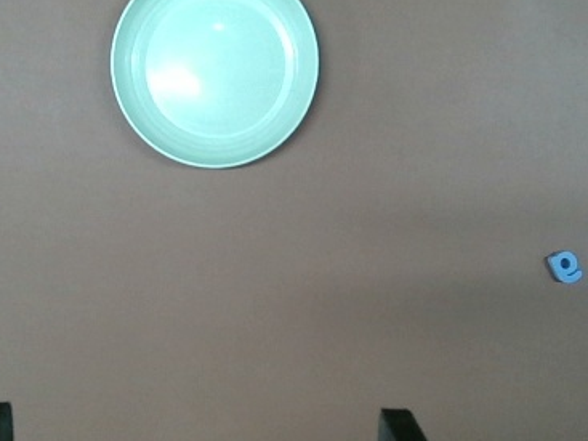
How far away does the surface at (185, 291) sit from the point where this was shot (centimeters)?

63.7 cm

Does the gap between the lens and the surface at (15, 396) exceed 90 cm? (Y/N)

N

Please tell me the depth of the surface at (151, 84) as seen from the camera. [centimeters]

60.2 cm

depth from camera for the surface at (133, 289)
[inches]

24.9 in

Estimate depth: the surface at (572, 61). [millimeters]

635 mm

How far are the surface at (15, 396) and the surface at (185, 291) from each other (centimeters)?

21.7 cm

